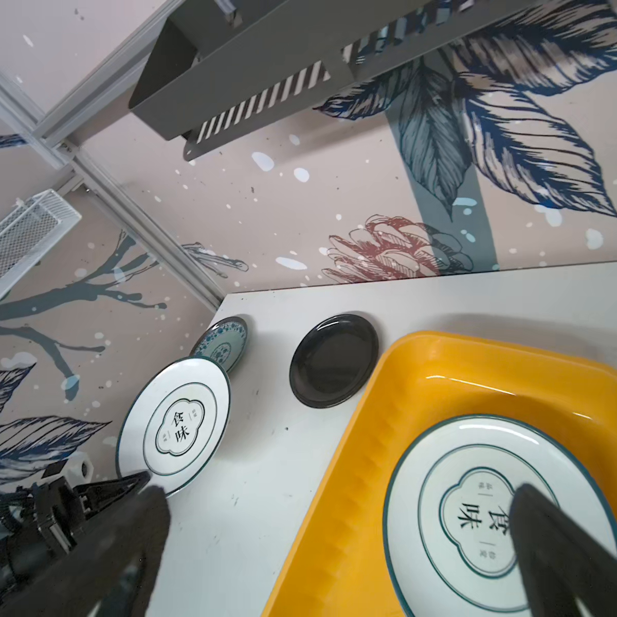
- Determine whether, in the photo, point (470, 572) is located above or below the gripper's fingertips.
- below
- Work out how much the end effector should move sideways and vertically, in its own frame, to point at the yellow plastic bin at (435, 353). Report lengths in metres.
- right 0.111 m / down 0.142 m
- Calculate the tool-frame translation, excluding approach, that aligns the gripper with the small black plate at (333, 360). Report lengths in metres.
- left 0.011 m / down 0.221 m
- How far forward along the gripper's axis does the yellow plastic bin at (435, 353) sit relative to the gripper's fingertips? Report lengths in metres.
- 0.279 m
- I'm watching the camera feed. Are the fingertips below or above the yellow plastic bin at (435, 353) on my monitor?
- below
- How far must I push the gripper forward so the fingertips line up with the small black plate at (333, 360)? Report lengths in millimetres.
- 379 mm
